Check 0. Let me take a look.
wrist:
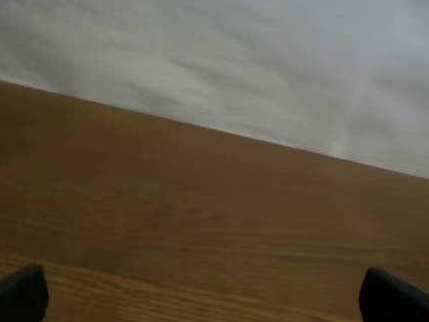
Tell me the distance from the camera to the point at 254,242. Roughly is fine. 0.38 m
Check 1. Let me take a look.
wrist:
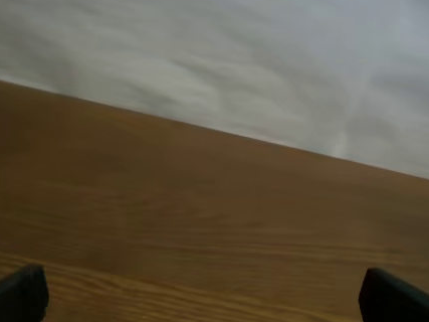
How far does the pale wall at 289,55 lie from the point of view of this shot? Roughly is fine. 0.58 m
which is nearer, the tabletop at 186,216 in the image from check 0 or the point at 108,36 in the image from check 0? The tabletop at 186,216 in the image from check 0
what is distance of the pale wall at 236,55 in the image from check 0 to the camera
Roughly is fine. 0.59 m
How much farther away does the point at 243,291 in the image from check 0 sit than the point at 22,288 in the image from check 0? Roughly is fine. 0.23 m
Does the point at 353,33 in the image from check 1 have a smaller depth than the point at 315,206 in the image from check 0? Nope
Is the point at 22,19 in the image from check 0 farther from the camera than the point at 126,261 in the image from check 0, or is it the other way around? The point at 22,19 in the image from check 0
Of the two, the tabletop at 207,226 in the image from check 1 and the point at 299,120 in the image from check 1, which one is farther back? The point at 299,120 in the image from check 1
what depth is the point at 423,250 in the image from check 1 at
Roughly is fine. 0.46 m
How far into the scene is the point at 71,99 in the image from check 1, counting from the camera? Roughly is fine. 0.62 m
